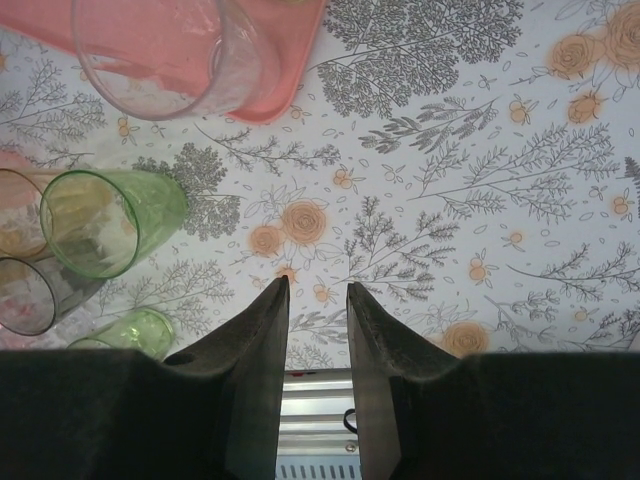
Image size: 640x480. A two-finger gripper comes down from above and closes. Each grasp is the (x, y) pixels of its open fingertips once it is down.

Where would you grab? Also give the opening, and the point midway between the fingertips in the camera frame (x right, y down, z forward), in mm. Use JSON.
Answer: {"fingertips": [[124, 157], [153, 268]], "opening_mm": 90, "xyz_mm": [-145, -19, 311]}

